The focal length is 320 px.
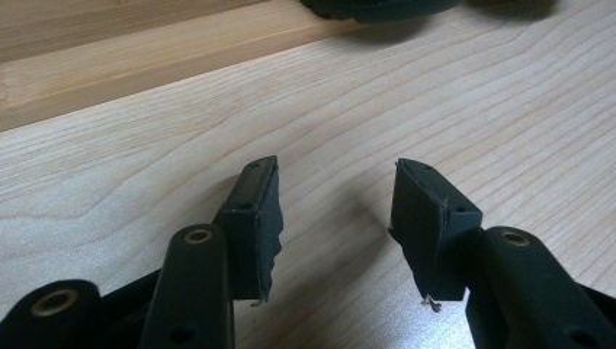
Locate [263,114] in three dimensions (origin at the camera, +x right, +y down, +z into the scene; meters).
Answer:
(-0.018, -0.024, 0.127)

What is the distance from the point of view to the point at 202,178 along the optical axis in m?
0.11

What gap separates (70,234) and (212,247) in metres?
0.07

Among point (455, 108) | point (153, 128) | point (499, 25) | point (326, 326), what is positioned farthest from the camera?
point (499, 25)

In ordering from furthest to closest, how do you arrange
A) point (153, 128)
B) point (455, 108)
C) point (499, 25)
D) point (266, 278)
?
1. point (499, 25)
2. point (455, 108)
3. point (153, 128)
4. point (266, 278)

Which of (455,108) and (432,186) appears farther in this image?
(455,108)

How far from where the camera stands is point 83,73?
0.12 metres

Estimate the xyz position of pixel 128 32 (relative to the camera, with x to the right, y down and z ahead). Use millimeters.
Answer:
(-74, -58, 128)

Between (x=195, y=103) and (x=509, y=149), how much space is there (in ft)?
0.43

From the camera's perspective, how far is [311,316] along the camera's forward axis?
9.7 cm

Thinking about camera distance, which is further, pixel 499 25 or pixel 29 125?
pixel 499 25

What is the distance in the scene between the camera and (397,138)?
0.13m

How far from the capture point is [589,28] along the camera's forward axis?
0.579 ft

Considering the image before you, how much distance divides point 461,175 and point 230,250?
97mm

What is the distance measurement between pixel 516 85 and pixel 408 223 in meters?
0.11

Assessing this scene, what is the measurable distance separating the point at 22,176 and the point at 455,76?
0.583 ft

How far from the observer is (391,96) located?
13.9cm

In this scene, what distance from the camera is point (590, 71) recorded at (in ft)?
0.53

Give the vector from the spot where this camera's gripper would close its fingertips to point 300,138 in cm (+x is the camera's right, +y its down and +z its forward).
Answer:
(-1.3, -2.2, 1.1)

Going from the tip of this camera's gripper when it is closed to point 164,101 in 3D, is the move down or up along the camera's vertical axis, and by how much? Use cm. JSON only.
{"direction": "up", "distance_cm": 3.7}

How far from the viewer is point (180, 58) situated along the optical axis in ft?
0.41

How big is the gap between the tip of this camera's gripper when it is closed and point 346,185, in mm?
7

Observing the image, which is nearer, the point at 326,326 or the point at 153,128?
the point at 326,326

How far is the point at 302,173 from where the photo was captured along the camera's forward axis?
0.12 m

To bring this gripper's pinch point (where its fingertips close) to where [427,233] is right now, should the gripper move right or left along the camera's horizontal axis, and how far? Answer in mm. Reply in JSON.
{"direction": "right", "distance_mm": 19}

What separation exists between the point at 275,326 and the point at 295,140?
0.07 metres

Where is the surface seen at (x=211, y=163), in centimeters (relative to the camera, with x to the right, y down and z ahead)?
(-3.5, -0.4, 11.5)
